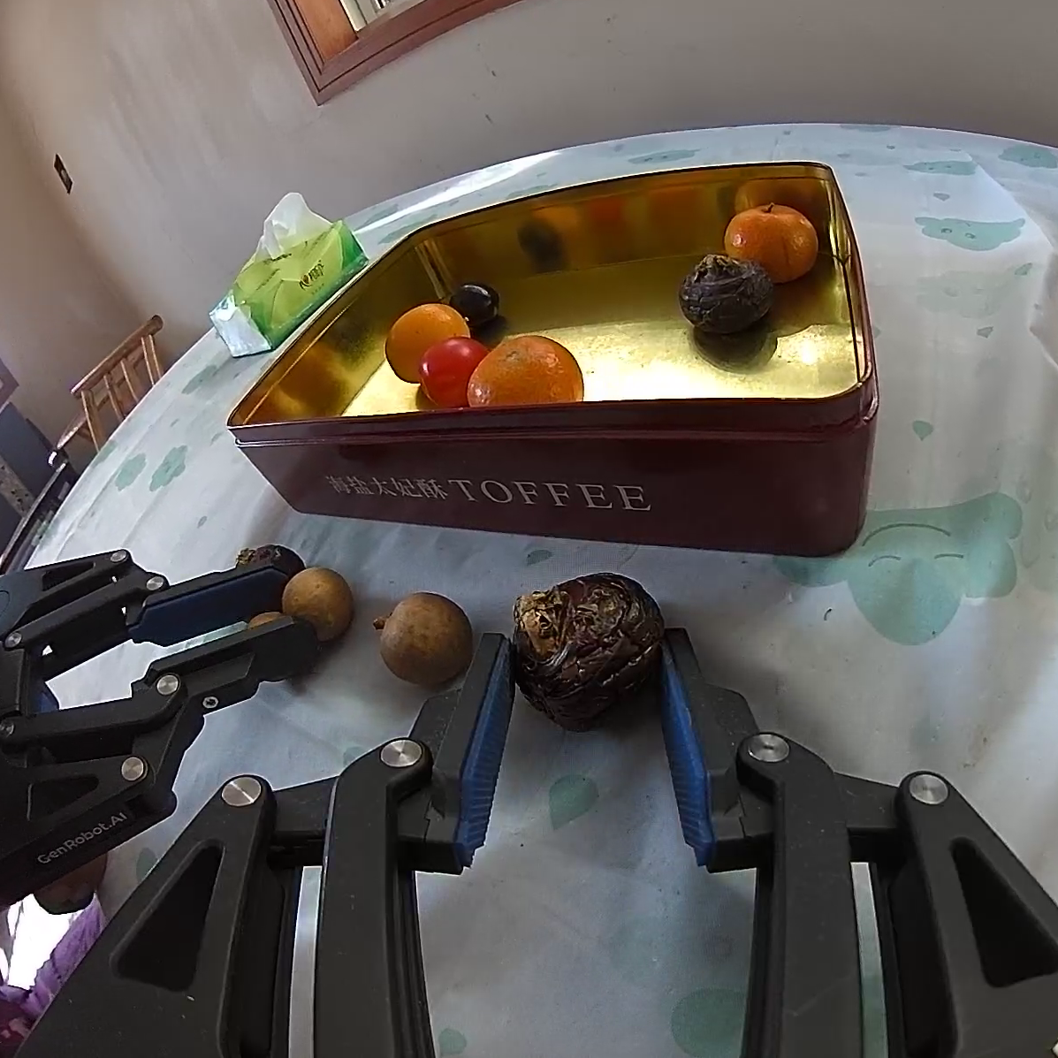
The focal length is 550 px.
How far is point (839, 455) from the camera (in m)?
0.107
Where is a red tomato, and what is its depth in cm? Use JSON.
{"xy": [445, 369], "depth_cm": 20.9}
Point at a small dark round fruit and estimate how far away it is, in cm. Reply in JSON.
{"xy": [475, 301], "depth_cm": 25.8}
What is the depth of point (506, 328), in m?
0.261
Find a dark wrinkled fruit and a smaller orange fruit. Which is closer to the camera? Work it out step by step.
Dark wrinkled fruit: at (588, 641), depth ≈ 10.7 cm
Smaller orange fruit: at (421, 325), depth ≈ 22.7 cm
Comparison: 10.7 < 22.7
Answer: dark wrinkled fruit
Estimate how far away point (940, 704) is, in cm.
9.6
